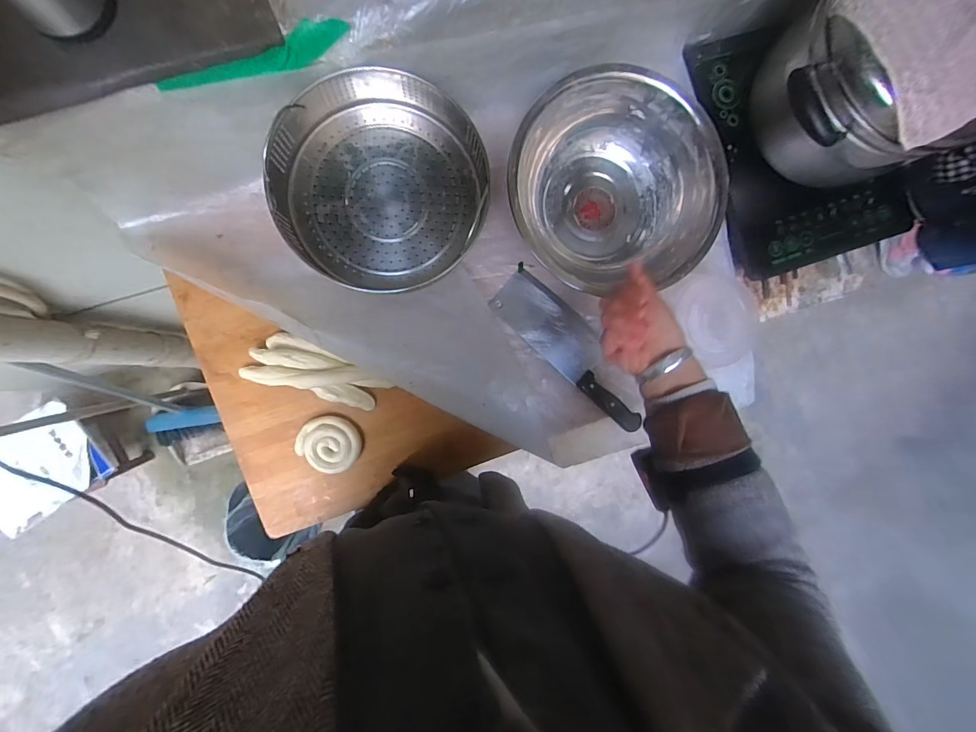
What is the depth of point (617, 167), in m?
0.521
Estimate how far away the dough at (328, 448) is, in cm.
58.1
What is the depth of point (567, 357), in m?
0.606
